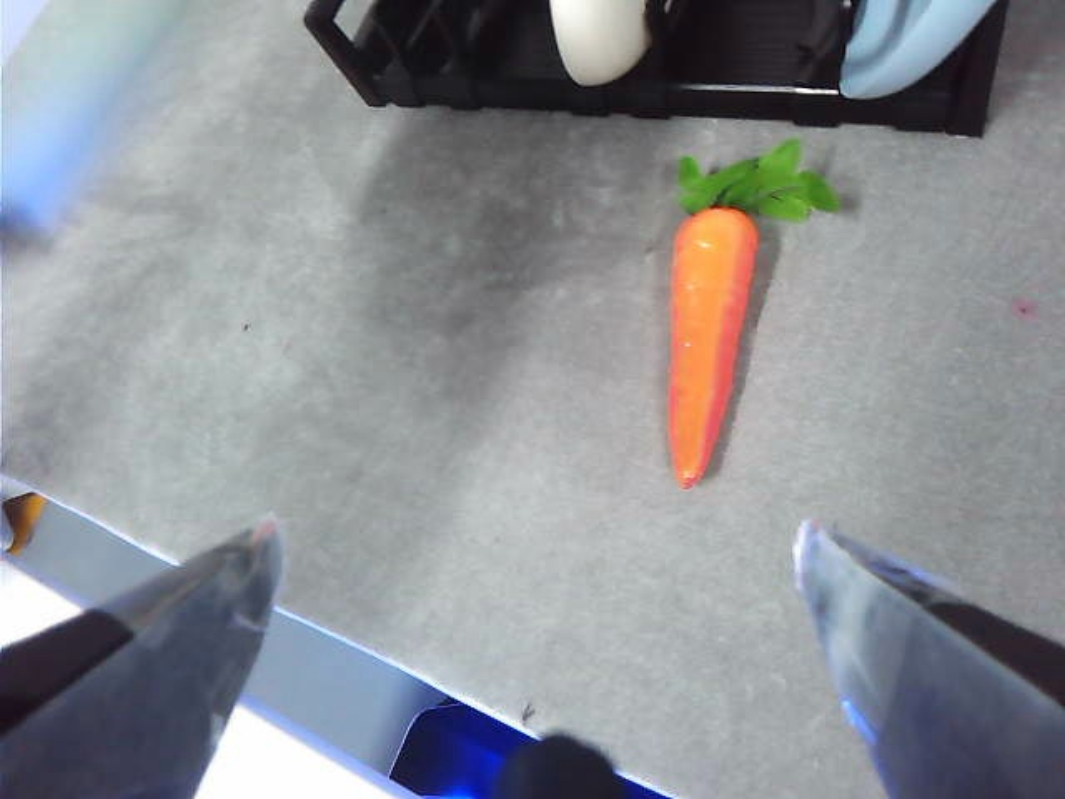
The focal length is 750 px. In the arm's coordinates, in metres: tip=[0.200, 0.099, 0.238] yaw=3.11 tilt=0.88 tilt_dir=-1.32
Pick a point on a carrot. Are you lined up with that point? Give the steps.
Carrot: pixel (711, 340)
Spot straight below the gripper: (706, 682)
Gap right in the picture ≈ 0.019 m
Gap up in the picture ≈ 0.151 m
Picture right, in the arm's axes = (cos(yaw), sin(yaw)) = (cos(3.11), sin(3.11)) = (-1.000, 0.032)
Picture up, in the arm's axes = (-sin(yaw), cos(yaw)) = (-0.032, -1.000)
Move = gap right × picture right + gap up × picture up = 0.019 × (-1.000, 0.032) + 0.151 × (-0.032, -1.000) = (-0.024, -0.150) m
Goal = tip + move = (0.200, 0.099) + (-0.024, -0.150) = (0.176, -0.051) m
Length of the move = √((-0.024)² + (-0.150)²) = 0.152 m
Lined up (within 0.02 m)? 0.152 ≥ 0.02, so no
